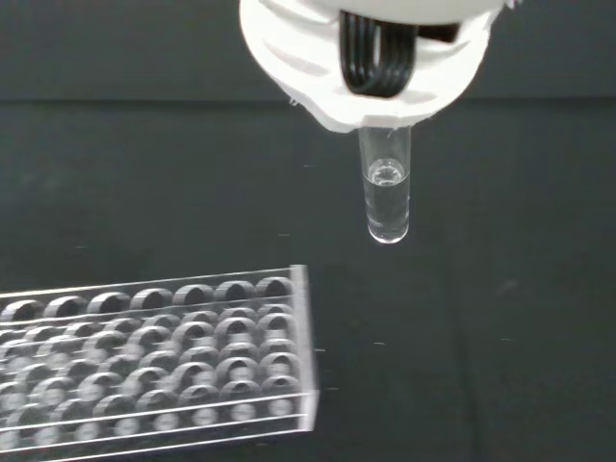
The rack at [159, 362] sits 38.7 cm from the camera.
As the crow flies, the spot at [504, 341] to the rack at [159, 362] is 23.7 cm.
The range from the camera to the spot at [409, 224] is 46.8 cm.
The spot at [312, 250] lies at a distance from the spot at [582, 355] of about 20.5 cm.
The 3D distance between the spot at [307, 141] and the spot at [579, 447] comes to 31.0 cm.
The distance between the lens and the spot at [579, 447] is 37.7 cm.
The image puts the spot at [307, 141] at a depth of 51.5 cm.
